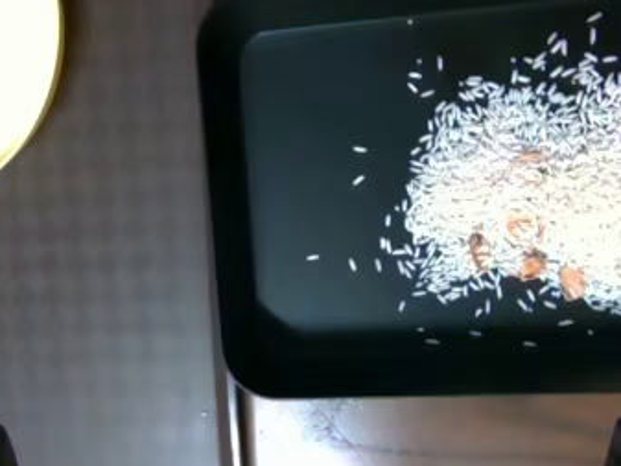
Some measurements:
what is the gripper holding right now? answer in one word nothing
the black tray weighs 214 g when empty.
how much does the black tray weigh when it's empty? the black tray weighs 214 g when it's empty.
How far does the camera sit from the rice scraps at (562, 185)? I'd say 11.3 inches.
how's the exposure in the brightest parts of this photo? the brightest parts are overexposed and washed out to white.
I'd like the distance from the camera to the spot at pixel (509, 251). Close to 11.6 inches.
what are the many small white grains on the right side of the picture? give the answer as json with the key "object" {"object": "rice"}
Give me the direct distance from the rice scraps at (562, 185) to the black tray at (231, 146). Just about 6.4 inches.
